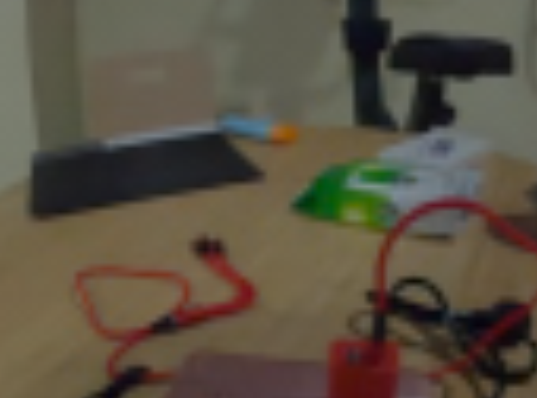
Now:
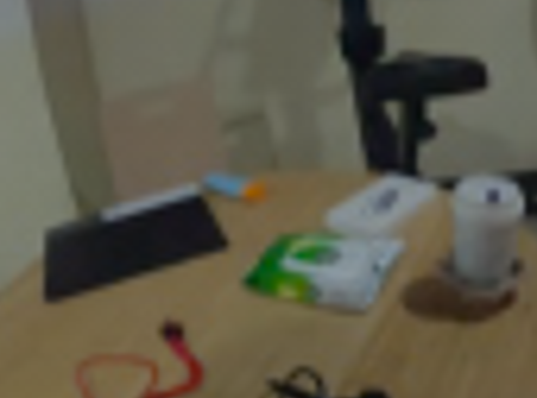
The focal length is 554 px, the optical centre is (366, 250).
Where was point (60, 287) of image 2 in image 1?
[50, 206]
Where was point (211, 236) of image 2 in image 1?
[240, 168]
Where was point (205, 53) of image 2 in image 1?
[194, 39]
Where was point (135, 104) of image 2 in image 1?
[127, 68]
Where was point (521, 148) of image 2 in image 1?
hidden
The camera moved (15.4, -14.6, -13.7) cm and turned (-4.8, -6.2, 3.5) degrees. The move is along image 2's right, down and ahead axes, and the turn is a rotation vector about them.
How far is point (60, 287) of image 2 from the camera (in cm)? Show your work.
In image 1: (50, 206)
Lens distortion: too large to triangulate
Depth by eye: about 77.8 cm
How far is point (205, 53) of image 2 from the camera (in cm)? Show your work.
In image 1: (194, 39)
Lens distortion: too large to triangulate
Depth by eye: about 211.8 cm
